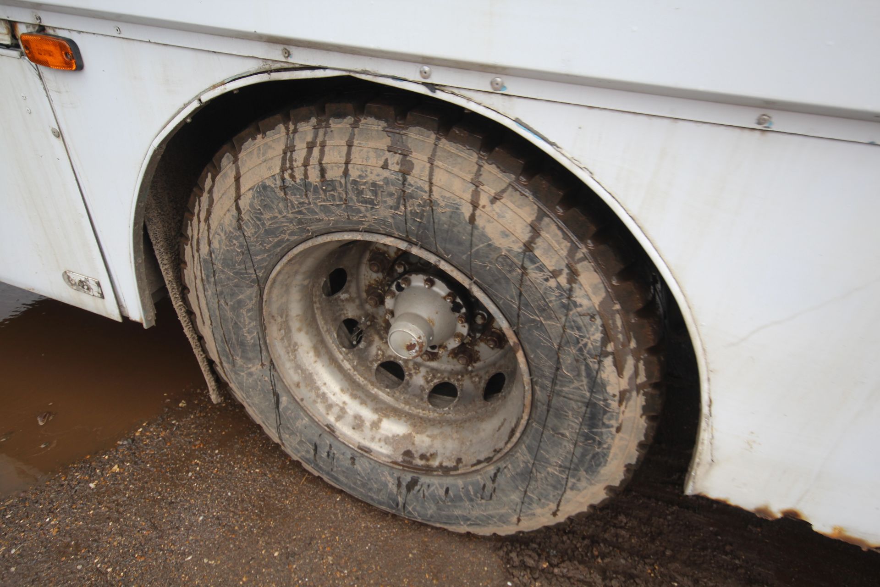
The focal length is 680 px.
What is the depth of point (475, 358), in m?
1.42
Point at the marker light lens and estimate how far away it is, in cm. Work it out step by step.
Location: (51, 51)
Edges: (19, 39), (82, 63)
Span in pixels = sqrt((82 - 19)^2 + (63 - 39)^2) = 67 px
True span ≈ 11.9 cm
Distance = focal length * true span / span in pixels = 680 * 11.9 / 67 = 120.8 cm
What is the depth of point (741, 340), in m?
0.97
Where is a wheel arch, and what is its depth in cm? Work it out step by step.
Location: (272, 98)
Edges: (153, 147), (672, 274)
Span in pixels = sqrt((672 - 153)^2 + (274 - 147)^2) = 534 px
True span ≈ 106.8 cm
Distance = focal length * true span / span in pixels = 680 * 106.8 / 534 = 136.0 cm
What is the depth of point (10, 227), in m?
1.48
